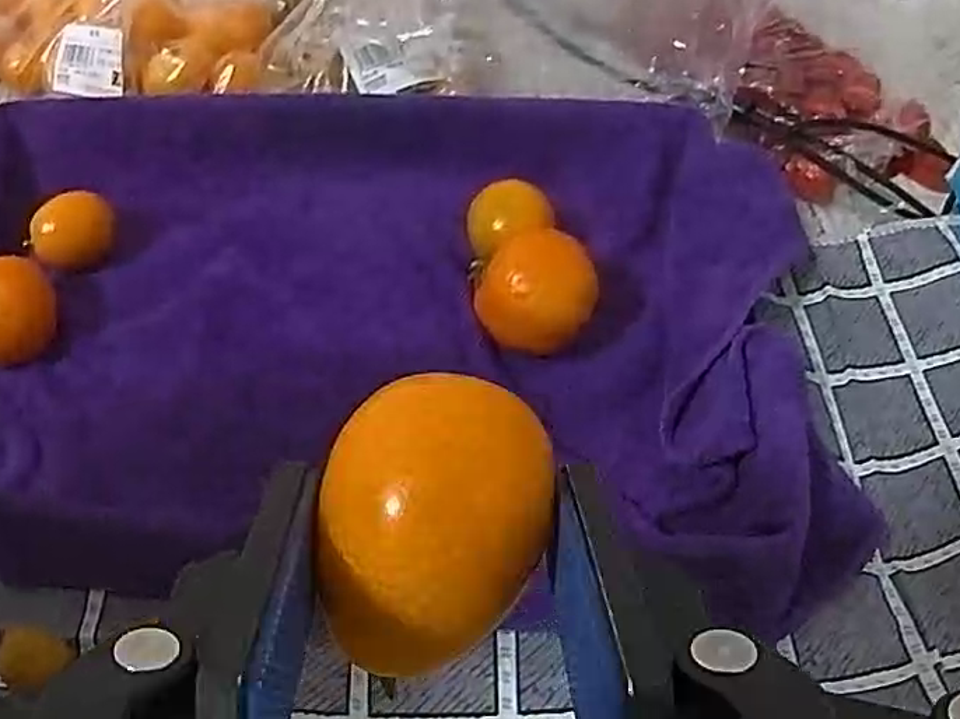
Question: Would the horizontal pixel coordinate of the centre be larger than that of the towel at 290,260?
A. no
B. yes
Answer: B

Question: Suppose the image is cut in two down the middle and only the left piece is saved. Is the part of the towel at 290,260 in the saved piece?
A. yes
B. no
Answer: A

